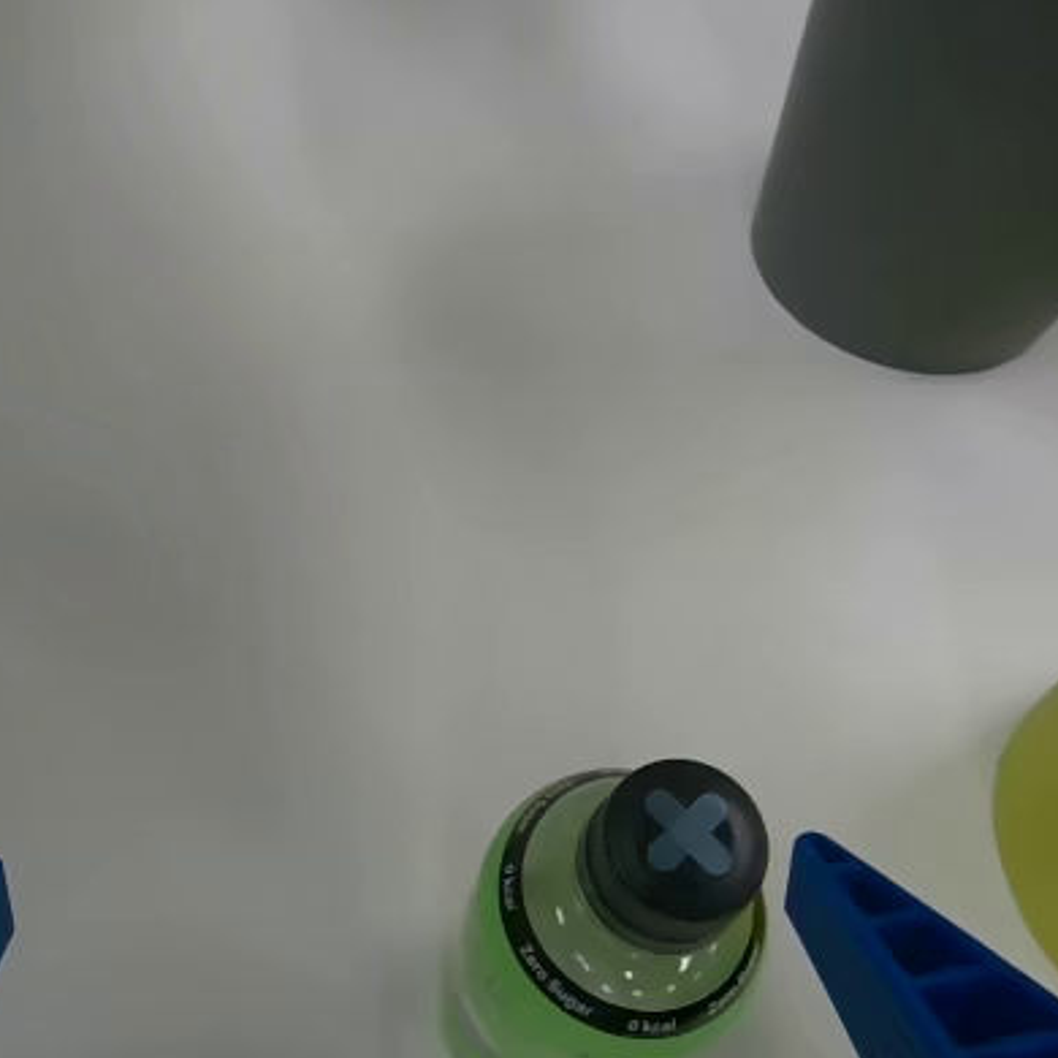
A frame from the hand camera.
Prompt: From what you can see, is the black cap @ (674, 850) narrow enough to fit between fingers opened to 2.4 inches?
Response: Yes.

Prompt: Imagine sliding the bottle @ (592, 929) to where the black cap @ (674, 850) is: how far left/right, up/down and forward/back does it go, by the camera's axes?
Response: Right: 0.4 inches, up: 0.8 inches and back: 0.8 inches.

